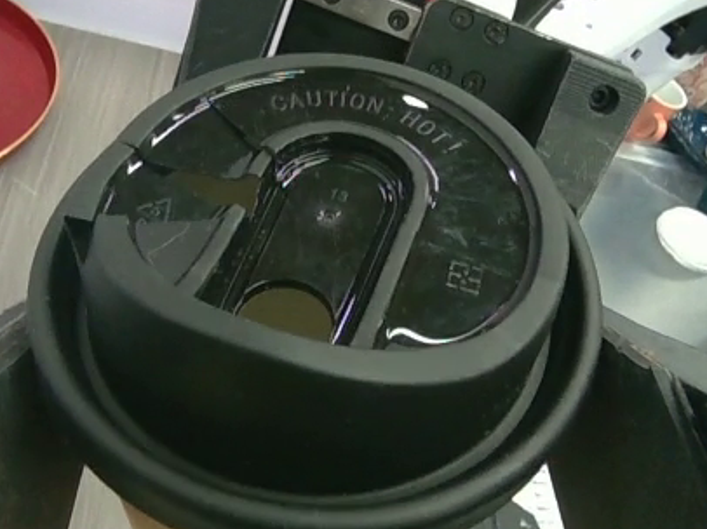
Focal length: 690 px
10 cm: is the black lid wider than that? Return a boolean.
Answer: false
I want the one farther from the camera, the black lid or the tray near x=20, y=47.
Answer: the tray
